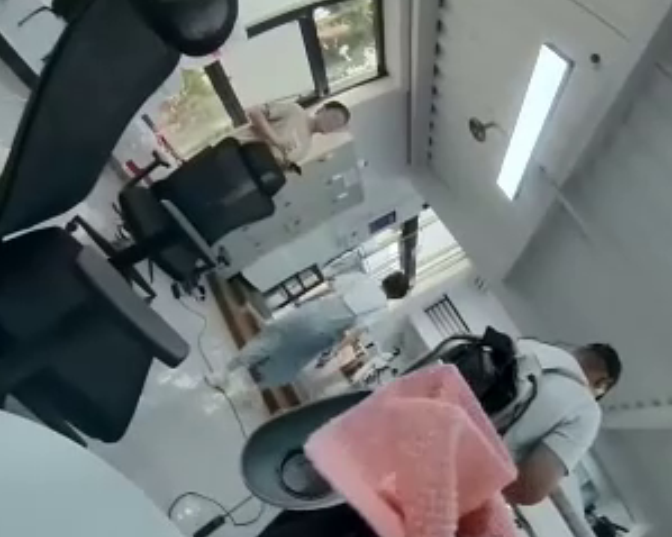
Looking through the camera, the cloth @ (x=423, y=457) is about 0.08 m away.
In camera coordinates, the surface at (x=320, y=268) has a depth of 4.72 m.
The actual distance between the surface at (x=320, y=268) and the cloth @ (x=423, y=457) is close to 4.64 m.
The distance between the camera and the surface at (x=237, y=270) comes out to 3.75 m.
